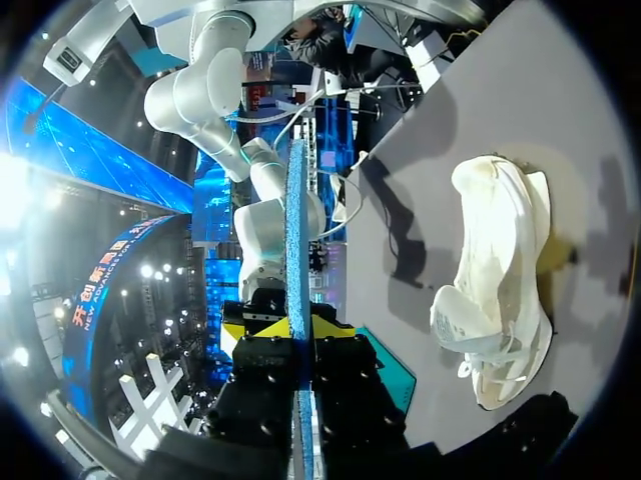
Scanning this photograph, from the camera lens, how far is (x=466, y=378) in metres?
0.215

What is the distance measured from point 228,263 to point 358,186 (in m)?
5.930

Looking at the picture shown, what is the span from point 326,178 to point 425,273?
1.994 metres

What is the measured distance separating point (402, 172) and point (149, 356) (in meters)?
6.097

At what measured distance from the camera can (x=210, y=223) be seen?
7.086 ft

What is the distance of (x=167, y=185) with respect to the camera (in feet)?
13.973

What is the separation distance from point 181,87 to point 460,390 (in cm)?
68.4

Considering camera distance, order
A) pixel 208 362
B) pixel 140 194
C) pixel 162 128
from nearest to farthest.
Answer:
1. pixel 162 128
2. pixel 140 194
3. pixel 208 362

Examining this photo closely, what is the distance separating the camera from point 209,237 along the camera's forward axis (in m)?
2.159

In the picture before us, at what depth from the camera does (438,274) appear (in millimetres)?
339

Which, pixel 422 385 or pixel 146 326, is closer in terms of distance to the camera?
pixel 422 385

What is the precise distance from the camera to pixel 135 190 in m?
3.255

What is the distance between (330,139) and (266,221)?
2.300 metres

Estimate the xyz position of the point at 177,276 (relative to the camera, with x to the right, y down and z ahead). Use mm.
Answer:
(-4133, 1143, 5468)

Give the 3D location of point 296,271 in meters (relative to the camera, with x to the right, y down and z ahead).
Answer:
(-0.007, 0.013, 0.085)

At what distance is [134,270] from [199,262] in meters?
2.422

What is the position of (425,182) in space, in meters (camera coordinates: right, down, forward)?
(0.225, -0.114, 0.374)

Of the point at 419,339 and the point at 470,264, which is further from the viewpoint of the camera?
the point at 419,339

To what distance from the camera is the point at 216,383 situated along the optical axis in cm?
578.5

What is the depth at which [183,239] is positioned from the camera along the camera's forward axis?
5.774 m

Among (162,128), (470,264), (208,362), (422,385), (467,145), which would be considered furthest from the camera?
(208,362)

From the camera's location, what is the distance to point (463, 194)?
6.72 inches

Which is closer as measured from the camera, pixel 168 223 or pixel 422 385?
pixel 422 385
